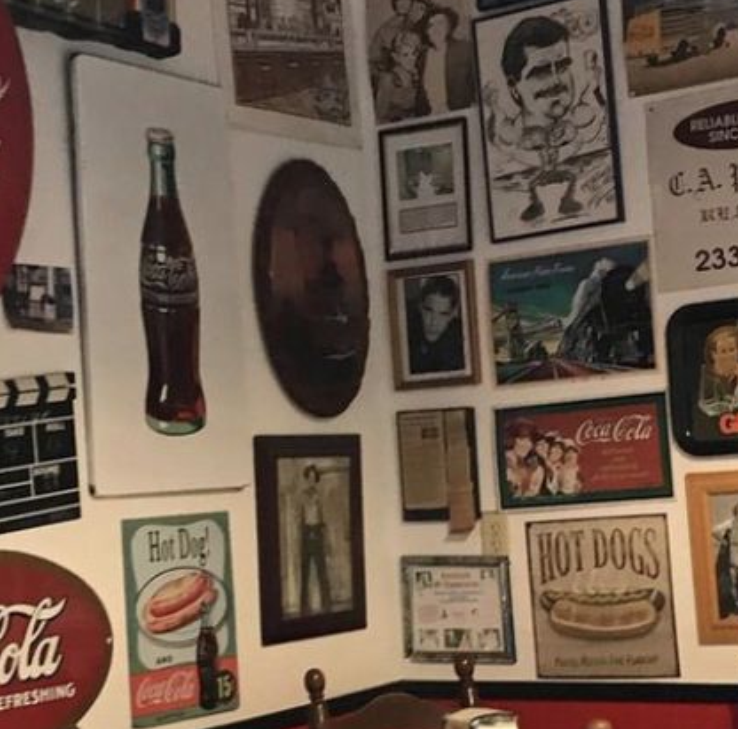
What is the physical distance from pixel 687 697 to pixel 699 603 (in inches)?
8.1

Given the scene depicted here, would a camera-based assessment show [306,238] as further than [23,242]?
Yes

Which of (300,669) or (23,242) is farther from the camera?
(300,669)

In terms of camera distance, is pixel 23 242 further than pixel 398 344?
No

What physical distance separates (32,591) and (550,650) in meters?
1.27

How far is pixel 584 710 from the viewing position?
367 cm

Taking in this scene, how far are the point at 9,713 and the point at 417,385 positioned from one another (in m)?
1.37

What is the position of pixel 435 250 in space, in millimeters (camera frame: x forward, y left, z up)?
(3918, -159, 272)

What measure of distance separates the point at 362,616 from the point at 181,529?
26.0 inches

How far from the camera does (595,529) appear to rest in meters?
3.68

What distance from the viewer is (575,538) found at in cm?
371

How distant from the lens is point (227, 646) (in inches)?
137

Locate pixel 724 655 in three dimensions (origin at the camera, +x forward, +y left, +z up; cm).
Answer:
(349, -76, -62)

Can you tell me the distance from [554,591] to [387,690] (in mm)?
489

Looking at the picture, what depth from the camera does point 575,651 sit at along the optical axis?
3693 millimetres

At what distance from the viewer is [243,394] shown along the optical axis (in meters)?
3.57

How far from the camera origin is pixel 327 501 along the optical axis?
378cm

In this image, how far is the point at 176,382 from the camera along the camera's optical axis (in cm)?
337

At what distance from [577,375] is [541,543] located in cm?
40

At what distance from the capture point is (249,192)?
12.0ft

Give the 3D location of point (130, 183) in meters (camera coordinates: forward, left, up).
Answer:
(3.33, 0.48, 0.37)
